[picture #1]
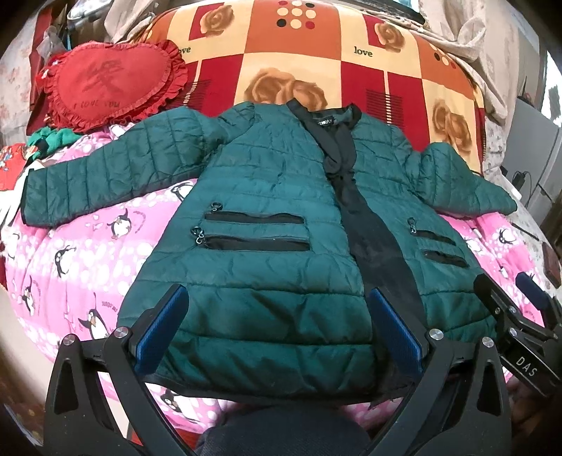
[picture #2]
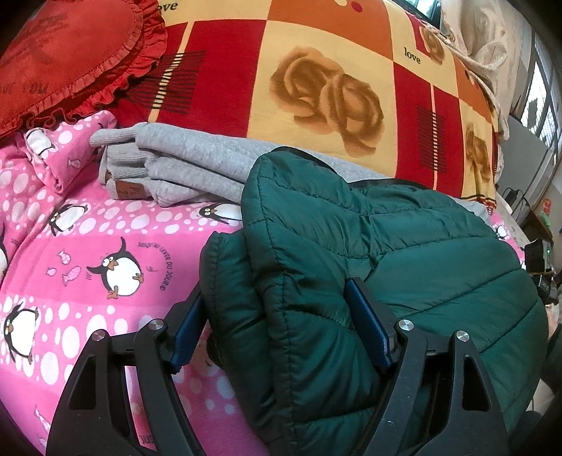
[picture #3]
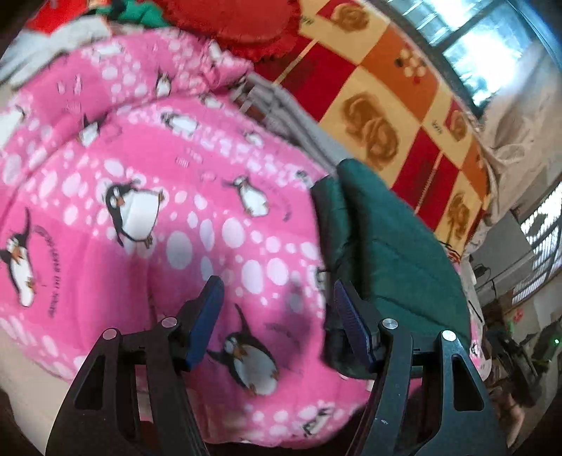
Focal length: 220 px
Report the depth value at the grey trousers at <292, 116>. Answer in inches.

14.5 inches

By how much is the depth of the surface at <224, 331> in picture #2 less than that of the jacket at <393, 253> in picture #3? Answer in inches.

3.2 inches

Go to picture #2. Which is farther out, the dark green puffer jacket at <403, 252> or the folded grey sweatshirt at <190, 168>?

the folded grey sweatshirt

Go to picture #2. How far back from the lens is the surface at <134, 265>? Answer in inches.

5.4 inches

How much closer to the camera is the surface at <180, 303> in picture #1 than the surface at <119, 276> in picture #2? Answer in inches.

0.9 inches

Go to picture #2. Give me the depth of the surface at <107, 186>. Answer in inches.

6.8 inches

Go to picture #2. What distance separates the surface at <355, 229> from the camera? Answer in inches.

5.5 inches

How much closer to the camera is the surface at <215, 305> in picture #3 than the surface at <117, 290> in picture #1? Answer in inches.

3.1 inches

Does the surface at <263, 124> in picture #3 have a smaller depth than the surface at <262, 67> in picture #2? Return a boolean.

false

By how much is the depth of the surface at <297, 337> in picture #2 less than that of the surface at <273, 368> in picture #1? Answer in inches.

1.9 inches

